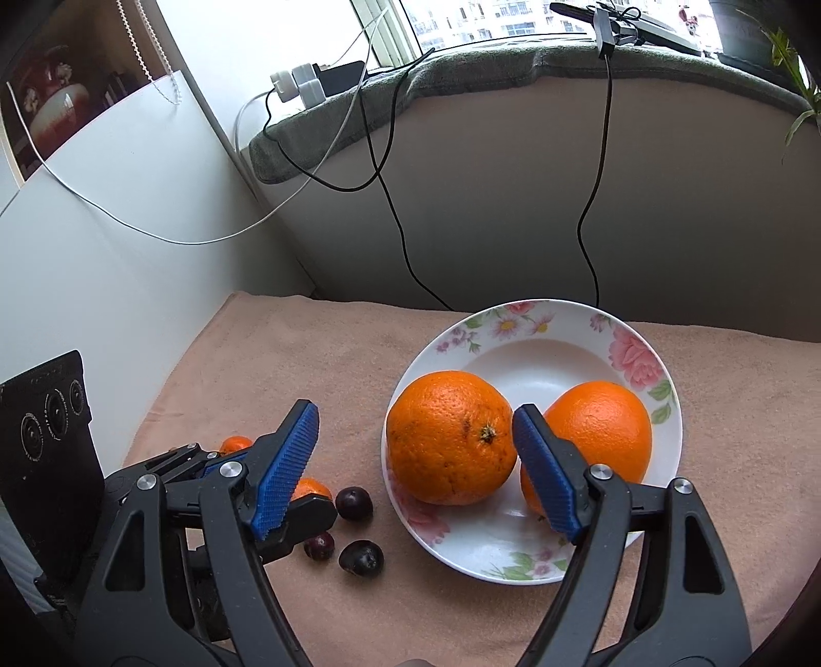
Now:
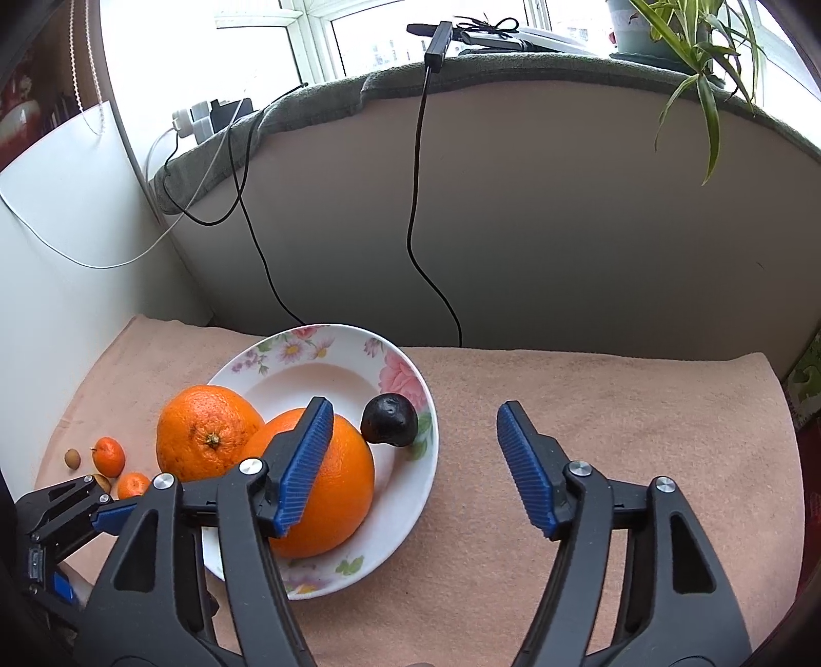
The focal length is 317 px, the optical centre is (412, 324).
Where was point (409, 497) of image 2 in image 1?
[665, 454]
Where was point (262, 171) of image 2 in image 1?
[407, 135]
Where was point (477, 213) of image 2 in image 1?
[633, 194]
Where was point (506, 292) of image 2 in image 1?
[646, 268]
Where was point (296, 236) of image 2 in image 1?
[443, 205]
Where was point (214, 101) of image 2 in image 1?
[314, 65]
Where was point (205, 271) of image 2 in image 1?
[313, 242]
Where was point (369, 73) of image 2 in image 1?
[536, 48]
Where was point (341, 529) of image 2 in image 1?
hidden
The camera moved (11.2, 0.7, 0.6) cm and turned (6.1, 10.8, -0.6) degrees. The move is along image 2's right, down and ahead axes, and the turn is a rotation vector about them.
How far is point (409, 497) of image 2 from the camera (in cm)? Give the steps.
Same point in image 1: (665, 454)
Lens distortion: too large to triangulate
Estimated depth ≈ 12.6 cm
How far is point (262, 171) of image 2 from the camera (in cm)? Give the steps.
Same point in image 1: (407, 135)
Lens distortion: too large to triangulate
Estimated depth ≈ 30.3 cm
